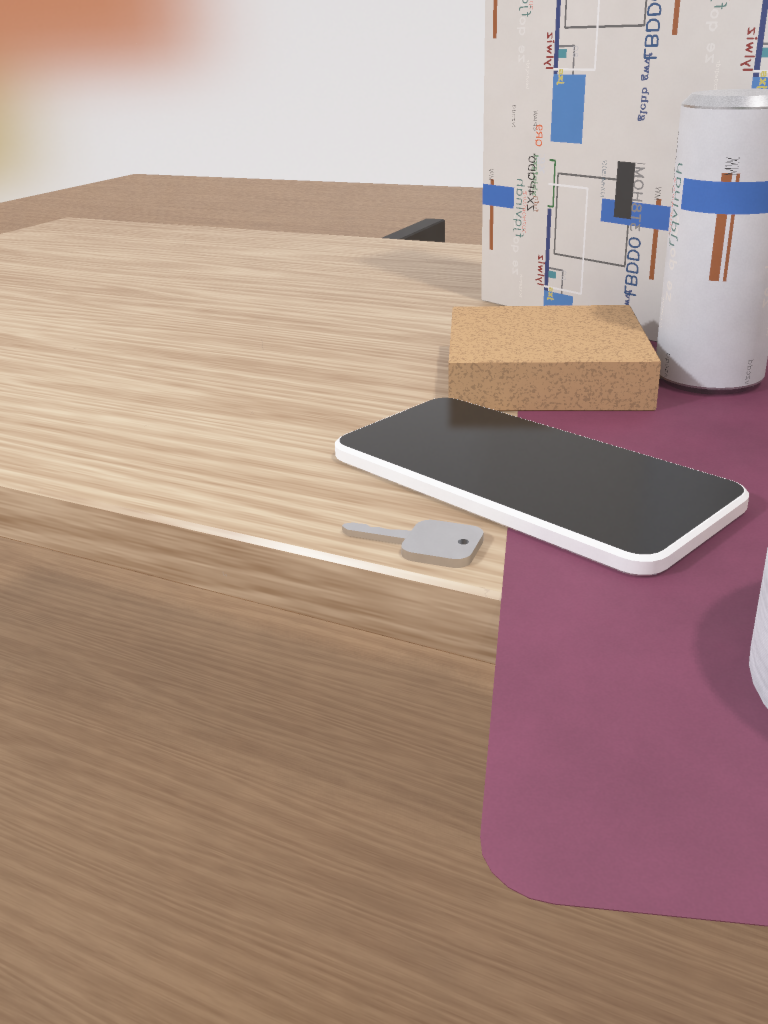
- depth of the can at (x=717, y=246)
(in centimetres)
- around 43.1 cm
- depth of the phone at (x=548, y=483)
(in centimetres)
- around 36.4 cm
- depth of the key at (x=428, y=541)
(in centimetres)
- around 33.6 cm
- depth of the box at (x=552, y=358)
(in centimetres)
- around 44.4 cm
- depth of the surface at (x=466, y=546)
(in centimetres)
- around 33.2 cm
- depth of the surface at (x=504, y=445)
(in centimetres)
- around 39.8 cm
- Give me the depth of the surface at (x=515, y=364). (in centimetres)
- around 44.3 cm
